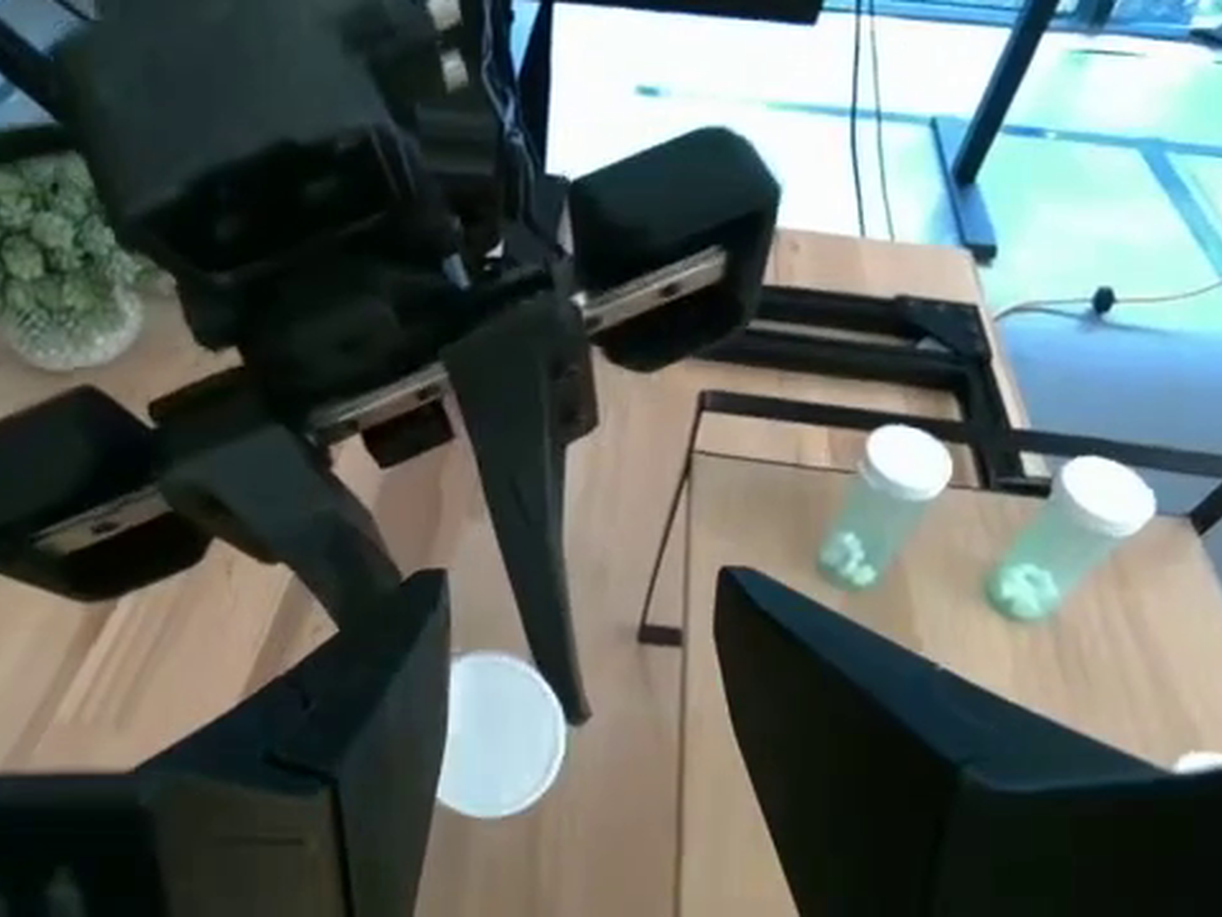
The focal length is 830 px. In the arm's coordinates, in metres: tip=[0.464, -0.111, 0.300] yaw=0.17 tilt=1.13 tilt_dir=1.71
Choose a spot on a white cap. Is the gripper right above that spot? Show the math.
White cap: pixel (905, 467)
Going straight down, the gripper lands at: (566, 743)
Gap right in the picture ≈ 0.116 m
Gap up in the picture ≈ 0.114 m
Picture right, in the arm's axes = (cos(yaw), sin(yaw)) = (cos(0.17), sin(0.17)) = (0.986, 0.169)
Picture up, in the arm's axes = (-sin(yaw), cos(yaw)) = (-0.169, 0.986)
Move = gap right × picture right + gap up × picture up = 0.116 × (0.986, 0.169) + 0.114 × (-0.169, 0.986) = (0.095, 0.132) m
New position = tip + move = (0.464, -0.111) + (0.095, 0.132) = (0.559, 0.021) m
Distance to move = √(0.095² + 0.132²) = 0.163 m
Lined up (within 0.02 m)? 0.163 ≥ 0.02, so no
